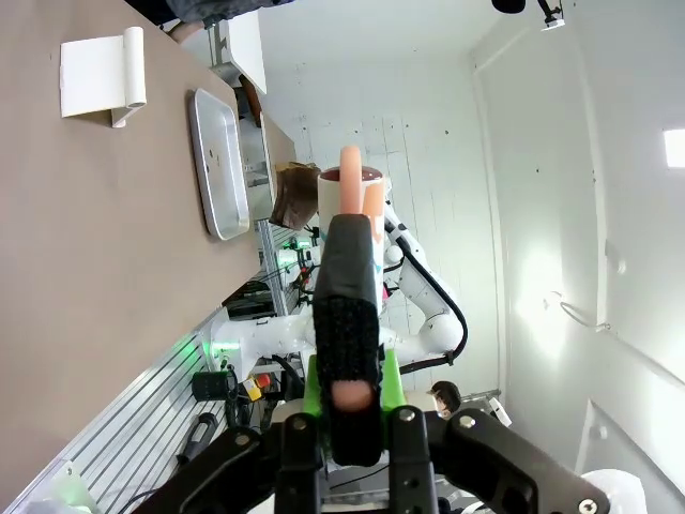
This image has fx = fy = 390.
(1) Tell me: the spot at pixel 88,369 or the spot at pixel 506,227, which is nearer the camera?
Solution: Should be the spot at pixel 88,369.
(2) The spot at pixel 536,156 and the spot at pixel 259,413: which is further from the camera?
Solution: It would be the spot at pixel 536,156.
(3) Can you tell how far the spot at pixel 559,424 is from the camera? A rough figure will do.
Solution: Depth: 310 cm.
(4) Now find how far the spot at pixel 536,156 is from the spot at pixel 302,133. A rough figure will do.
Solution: Just about 242 cm.
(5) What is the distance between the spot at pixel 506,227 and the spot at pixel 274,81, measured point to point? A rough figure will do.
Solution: Somewhere around 296 cm.
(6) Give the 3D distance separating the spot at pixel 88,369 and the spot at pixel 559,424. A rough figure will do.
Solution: Straight line: 378 cm.
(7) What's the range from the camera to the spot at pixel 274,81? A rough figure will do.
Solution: I'd say 381 cm.
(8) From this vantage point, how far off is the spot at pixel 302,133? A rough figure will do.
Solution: Close to 398 cm.
